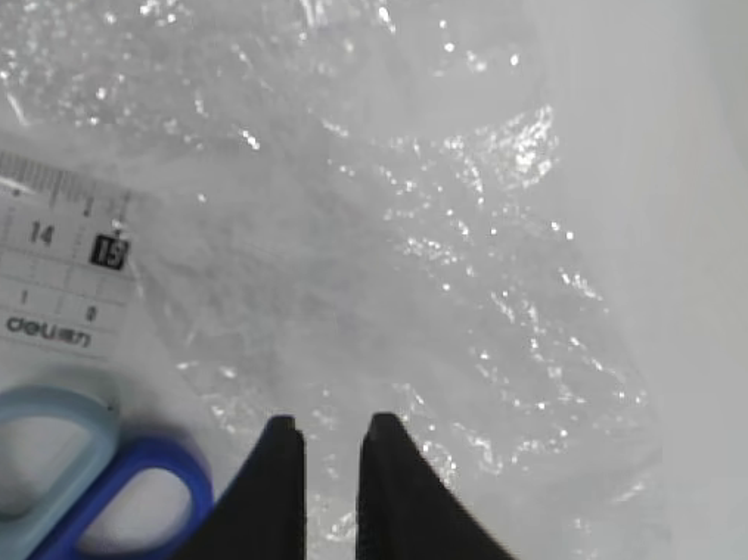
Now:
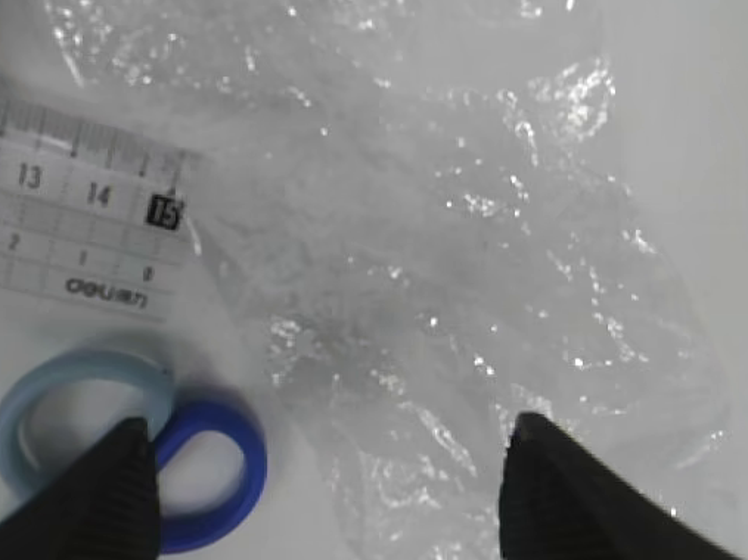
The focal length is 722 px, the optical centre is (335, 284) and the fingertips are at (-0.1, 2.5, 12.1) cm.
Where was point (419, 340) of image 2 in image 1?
[362, 381]
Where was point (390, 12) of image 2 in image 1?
[340, 60]
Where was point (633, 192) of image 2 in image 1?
[575, 237]
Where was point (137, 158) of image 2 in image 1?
[82, 198]
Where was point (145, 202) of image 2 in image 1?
[89, 242]
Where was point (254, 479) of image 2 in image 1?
[199, 514]
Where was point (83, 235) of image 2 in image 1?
[25, 274]
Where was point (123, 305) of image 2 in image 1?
[65, 344]
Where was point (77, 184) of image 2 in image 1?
[19, 224]
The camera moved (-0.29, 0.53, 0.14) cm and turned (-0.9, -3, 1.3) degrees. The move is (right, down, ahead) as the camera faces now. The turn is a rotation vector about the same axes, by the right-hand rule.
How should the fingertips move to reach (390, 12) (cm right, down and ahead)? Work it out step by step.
In image 1: (340, 60)
Lens distortion: small
Corrected for the turn = (340, 60) rotated by (0.9, 3, -1.3) degrees = (373, 47)
Disparity in y = 47 - 12 = 35 px
Pixels from centre = 47 - 284 = -237 px
Depth = (focal length * move down - pixels from centre * move ahead) / disparity = (722 * 0.53 - (-237) * 0.14) / 35 = (382.66 - (-33.18)) / 35 = 415.84 / 35 = 11.9 cm
Right of the camera = (x - centre x) * depth / focal length = (390 - 335) * 11.9 / 722 = 0.9 cm
Down from the camera = (y - centre y) * depth / focal length = (12 - 284) * 11.9 / 722 = -4.5 cm
From the fingertips = (right, down, depth) - fingertips = (0.9, -4.5, 11.9) - (-0.1, 2.5, 12.1) = (1.0, -7.0, -0.2) cm
Would closing now pinch that exact spot? no
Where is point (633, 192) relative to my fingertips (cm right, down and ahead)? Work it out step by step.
In image 1: (575, 237)
Lens distortion: small
Corrected for the turn = (575, 237) rotated by (0.9, 3, -1.3) degrees = (617, 219)
Disparity in y = 219 - 192 = 27 px
Pixels from centre = 219 - 284 = -65 px
Depth = (focal length * move down - pixels from centre * move ahead) / disparity = (722 * 0.53 - (-65) * 0.14) / 27 = (382.66 - (-9.1)) / 27 = 391.76 / 27 = 14.5 cm
Right of the camera = (x - centre x) * depth / focal length = (633 - 335) * 14.5 / 722 = 6.0 cm
Down from the camera = (y - centre y) * depth / focal length = (192 - 284) * 14.5 / 722 = -1.8 cm
From the fingertips = (right, down, depth) - fingertips = (6.0, -1.8, 14.5) - (-0.1, 2.5, 12.1) = (6.1, -4.3, 2.4) cm
Would closing now pinch that exact spot? no
